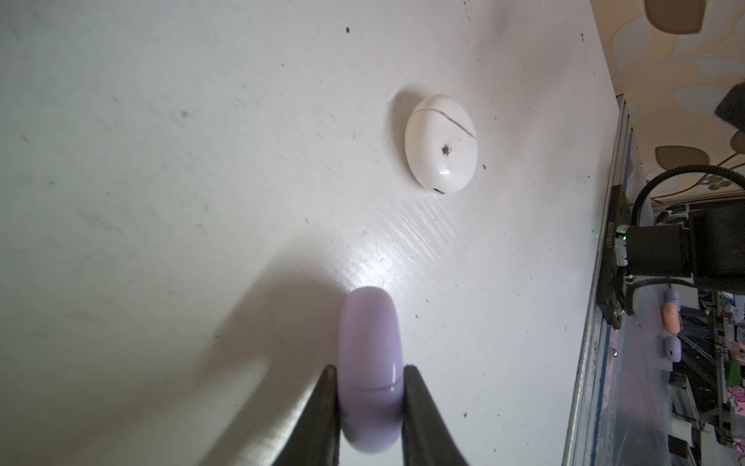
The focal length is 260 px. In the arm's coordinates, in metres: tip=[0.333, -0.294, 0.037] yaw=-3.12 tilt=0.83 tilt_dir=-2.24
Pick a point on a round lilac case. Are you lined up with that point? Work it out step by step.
Round lilac case: pixel (371, 358)
Spot straight below the gripper: (340, 365)
Offset right in the picture: about -0.012 m (as if seen from straight overhead; perspective puts the point's pixel right of the landing spot)
Offset up in the picture: about 0.013 m
Picture right, in the arm's axes = (cos(yaw), sin(yaw)) = (cos(-3.12), sin(-3.12)) = (-1.000, -0.022)
Picture up, in the arm's axes = (-sin(yaw), cos(yaw)) = (0.022, -1.000)
Move = offset right * picture right + offset up * picture up = -0.012 * (-1.000, -0.022) + 0.013 * (0.022, -1.000) = (0.012, -0.013) m
Target = tip + move = (0.333, -0.294) + (0.012, -0.013) = (0.345, -0.307) m
Distance to move = sqrt(0.012^2 + (-0.013)^2) = 0.018 m
Lined up (within 0.02 m)? 0.018 < 0.02, so yes
